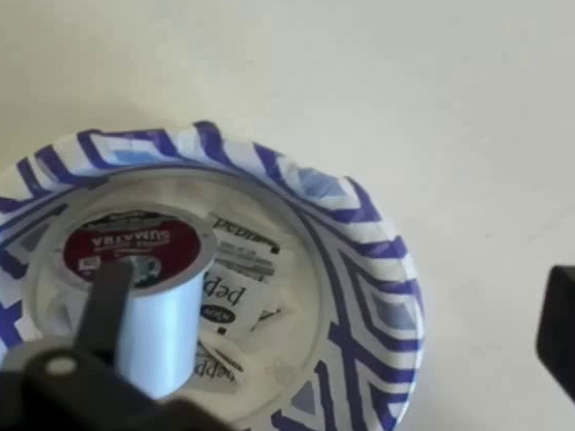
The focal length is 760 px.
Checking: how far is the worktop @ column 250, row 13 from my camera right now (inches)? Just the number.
8.8
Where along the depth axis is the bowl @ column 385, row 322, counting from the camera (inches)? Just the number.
9.1
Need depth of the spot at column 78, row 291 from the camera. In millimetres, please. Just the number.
203
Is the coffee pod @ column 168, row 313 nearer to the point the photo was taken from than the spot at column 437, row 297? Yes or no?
Yes
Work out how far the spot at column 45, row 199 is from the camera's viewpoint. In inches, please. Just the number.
8.2
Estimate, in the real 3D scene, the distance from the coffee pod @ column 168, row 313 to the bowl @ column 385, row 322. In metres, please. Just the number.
0.065
